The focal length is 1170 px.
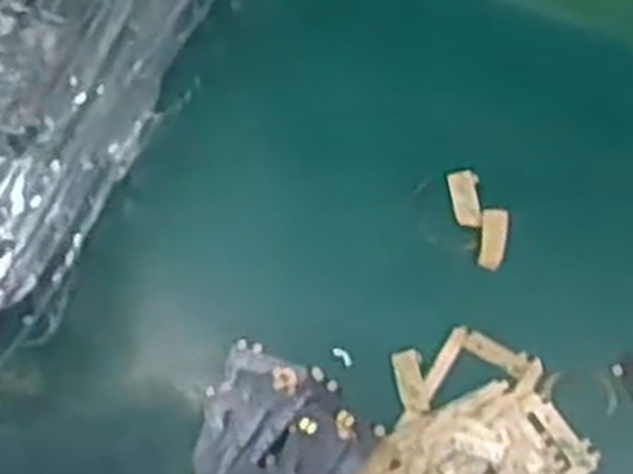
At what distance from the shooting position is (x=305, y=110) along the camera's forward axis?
51.5 centimetres

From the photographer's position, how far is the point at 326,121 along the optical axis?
0.51 m

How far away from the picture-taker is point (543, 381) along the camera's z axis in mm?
463

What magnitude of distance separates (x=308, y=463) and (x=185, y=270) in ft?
0.35

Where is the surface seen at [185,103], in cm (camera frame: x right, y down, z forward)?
(-5.5, -5.7, 52.0)

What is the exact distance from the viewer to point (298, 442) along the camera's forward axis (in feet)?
1.52

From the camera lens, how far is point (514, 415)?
1.510 ft

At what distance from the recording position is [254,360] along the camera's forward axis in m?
0.48

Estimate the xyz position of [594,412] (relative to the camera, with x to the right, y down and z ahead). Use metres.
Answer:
(0.112, 0.071, 0.459)

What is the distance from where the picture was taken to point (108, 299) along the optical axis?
0.51 m

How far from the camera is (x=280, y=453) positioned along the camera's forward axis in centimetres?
46.3

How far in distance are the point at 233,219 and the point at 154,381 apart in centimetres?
7.7

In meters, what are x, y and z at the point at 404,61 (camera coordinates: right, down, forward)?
(0.039, -0.075, 0.507)

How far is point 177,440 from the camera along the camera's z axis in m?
0.50
